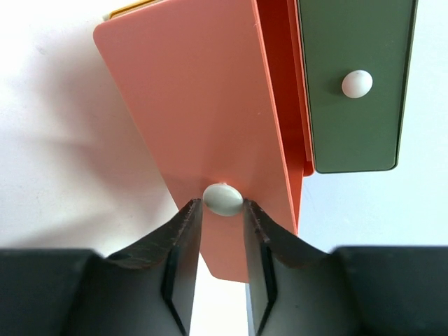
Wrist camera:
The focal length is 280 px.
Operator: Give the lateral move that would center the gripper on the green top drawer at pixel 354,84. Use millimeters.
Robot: Something like 99 millimeters right.
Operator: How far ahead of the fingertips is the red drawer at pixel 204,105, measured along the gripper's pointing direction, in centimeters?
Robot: Estimated 1.5 centimeters.
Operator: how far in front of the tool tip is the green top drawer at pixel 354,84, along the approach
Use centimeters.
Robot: 10.0 centimeters or so.
